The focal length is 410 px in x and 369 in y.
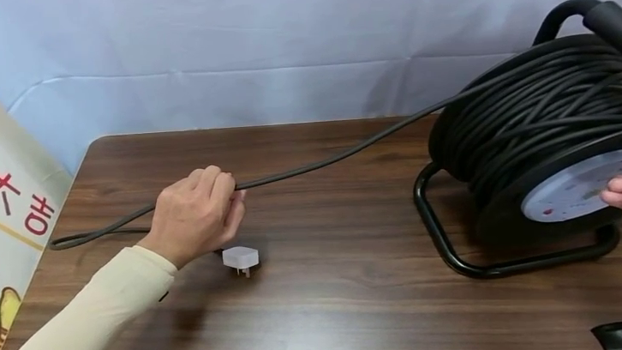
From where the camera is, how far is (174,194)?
1.443 ft

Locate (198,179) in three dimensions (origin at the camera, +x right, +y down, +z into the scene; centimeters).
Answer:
(-12.9, 0.5, 45.6)

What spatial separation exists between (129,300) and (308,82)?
0.468 m

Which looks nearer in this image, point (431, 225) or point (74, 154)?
point (431, 225)

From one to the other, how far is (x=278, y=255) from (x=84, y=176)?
43.2cm

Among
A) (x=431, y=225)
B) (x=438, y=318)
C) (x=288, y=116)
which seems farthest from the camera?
(x=288, y=116)

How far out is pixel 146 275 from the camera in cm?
41.2

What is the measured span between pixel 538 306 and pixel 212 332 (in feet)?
1.378

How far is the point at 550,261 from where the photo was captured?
22.52 inches

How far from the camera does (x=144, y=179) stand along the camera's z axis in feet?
2.437

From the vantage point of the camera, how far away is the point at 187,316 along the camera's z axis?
54.7 cm

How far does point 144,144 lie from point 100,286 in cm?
45.2

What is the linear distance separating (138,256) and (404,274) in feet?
1.160

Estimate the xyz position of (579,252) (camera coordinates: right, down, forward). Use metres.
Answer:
(0.355, 0.116, 0.577)

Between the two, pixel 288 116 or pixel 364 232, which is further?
pixel 288 116

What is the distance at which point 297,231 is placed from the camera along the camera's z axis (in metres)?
0.631

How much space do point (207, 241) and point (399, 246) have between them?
290 mm

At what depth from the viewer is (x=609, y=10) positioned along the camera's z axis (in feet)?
1.276

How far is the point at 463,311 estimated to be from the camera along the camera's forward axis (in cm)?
52.7

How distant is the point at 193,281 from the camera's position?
580 mm

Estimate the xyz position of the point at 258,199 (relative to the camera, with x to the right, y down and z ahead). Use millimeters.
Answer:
(-87, 46, 667)

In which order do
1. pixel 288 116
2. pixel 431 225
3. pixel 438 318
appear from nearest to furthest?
pixel 438 318
pixel 431 225
pixel 288 116
